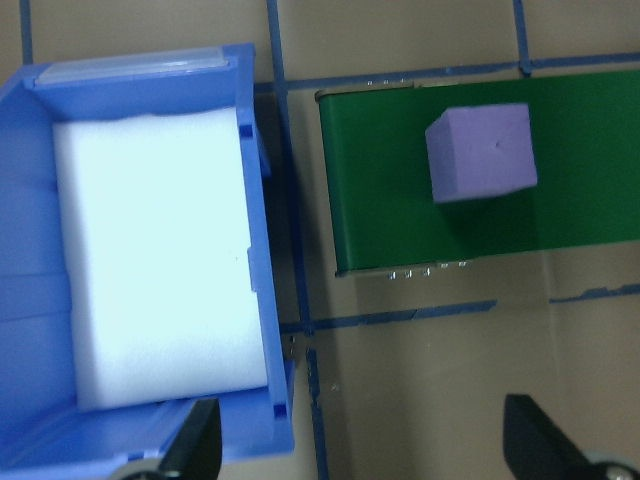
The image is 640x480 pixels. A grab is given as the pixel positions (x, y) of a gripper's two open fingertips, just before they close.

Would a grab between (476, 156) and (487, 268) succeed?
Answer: No

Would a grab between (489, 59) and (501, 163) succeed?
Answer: No

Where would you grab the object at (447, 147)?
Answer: [[461, 106], [490, 210]]

